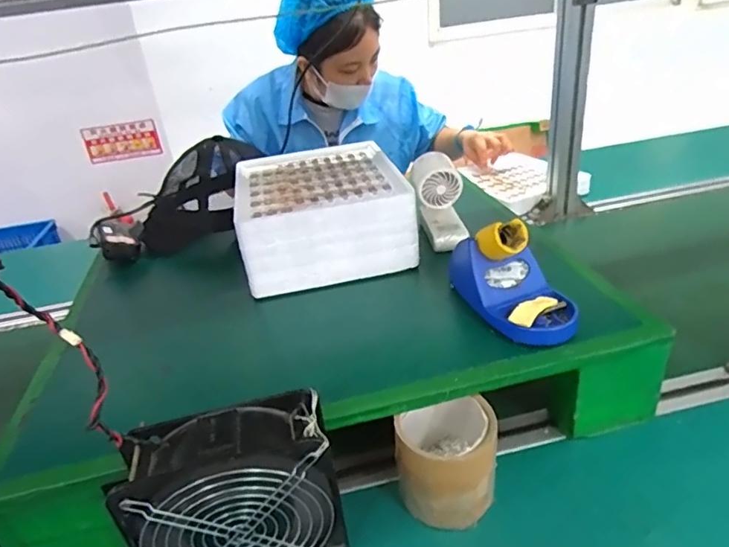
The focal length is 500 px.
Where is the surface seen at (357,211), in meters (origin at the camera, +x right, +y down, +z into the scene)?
(-0.009, -0.069, 0.552)

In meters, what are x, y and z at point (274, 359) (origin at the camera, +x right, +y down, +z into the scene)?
(-0.092, 0.086, 0.510)

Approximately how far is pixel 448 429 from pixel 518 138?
187.0 centimetres

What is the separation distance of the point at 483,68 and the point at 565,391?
180.9 centimetres

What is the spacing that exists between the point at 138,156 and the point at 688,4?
245.8 cm

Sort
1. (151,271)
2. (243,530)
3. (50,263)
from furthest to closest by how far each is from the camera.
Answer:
(50,263)
(151,271)
(243,530)

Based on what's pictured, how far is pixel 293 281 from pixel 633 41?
2413 mm

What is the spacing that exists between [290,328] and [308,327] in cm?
1.9

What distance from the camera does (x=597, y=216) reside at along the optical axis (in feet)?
3.019

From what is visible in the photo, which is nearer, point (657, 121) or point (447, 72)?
point (447, 72)

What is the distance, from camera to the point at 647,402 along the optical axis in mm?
506

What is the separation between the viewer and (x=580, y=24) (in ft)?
2.425

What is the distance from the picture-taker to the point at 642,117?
2386mm

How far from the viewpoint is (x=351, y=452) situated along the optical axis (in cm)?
50.3

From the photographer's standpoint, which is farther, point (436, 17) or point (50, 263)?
point (436, 17)

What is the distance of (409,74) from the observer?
6.380 ft

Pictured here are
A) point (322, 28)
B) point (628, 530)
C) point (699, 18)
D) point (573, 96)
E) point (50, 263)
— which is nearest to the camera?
point (628, 530)

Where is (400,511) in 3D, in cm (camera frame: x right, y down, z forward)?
(3.2, 21.2, 45.6)

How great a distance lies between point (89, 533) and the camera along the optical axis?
1.346ft

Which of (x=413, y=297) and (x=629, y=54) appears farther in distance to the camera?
(x=629, y=54)

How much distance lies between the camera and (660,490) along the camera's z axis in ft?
1.467

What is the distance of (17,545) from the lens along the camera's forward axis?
0.399m

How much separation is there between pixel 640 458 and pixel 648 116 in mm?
2384
